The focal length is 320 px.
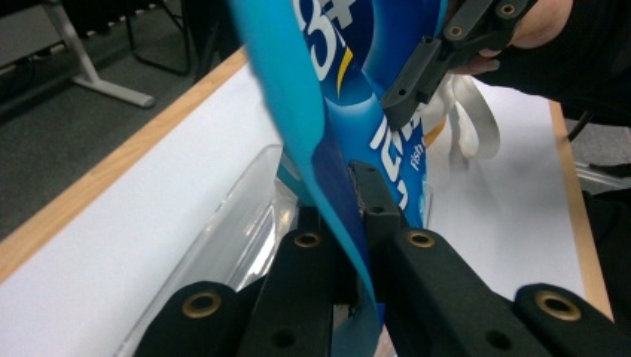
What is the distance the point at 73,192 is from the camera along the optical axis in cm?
38.5

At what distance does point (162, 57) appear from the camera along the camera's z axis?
187.0 cm

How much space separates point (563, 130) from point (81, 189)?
66.7 centimetres

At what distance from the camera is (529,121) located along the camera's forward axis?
0.478 m

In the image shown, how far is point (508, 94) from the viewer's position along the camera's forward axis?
1.727 feet

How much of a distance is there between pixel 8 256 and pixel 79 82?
167.6 cm

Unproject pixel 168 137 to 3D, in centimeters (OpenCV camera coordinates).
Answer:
(-19.8, -5.6, 43.4)

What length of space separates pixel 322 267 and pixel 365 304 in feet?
0.061

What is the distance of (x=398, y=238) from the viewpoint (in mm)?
74

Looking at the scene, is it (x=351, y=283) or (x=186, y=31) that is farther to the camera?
(x=186, y=31)

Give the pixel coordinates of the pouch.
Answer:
(335, 156)

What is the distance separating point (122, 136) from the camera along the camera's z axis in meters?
1.397

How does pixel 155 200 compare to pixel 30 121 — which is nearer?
pixel 155 200

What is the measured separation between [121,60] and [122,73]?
165mm

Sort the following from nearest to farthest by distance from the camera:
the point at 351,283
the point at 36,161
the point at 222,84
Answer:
the point at 351,283 → the point at 222,84 → the point at 36,161

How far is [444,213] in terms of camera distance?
0.357 m

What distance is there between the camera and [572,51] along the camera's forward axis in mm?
215

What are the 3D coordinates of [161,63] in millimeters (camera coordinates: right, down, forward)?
(-872, -655, 1816)
